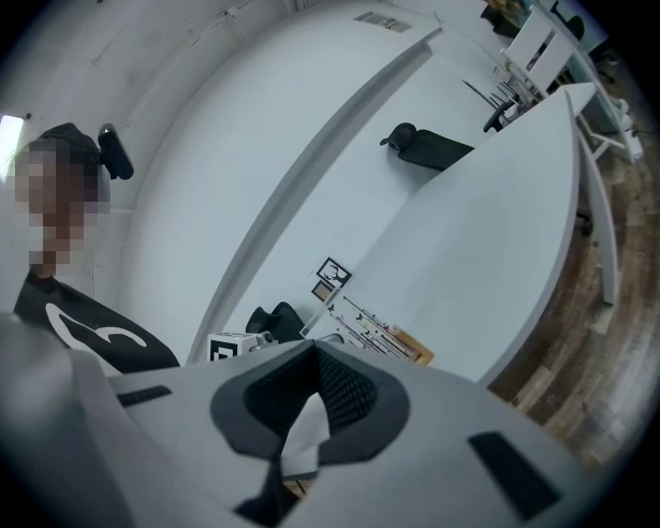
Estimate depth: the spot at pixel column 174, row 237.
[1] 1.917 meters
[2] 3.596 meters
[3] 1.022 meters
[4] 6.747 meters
3
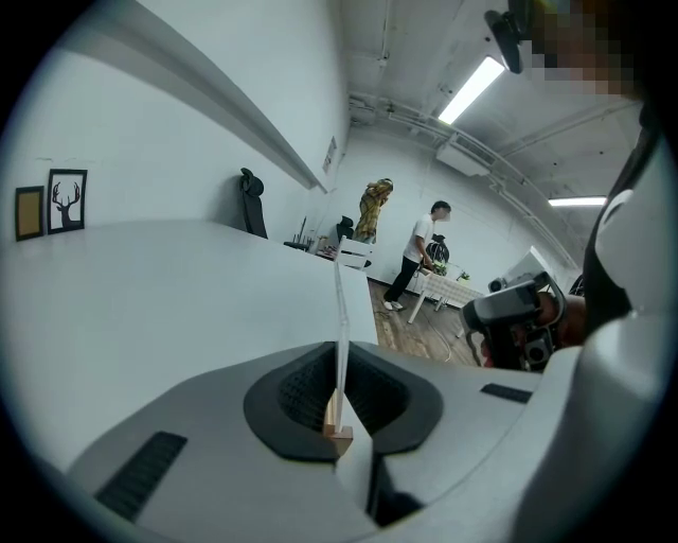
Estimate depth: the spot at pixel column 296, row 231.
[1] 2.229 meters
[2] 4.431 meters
1
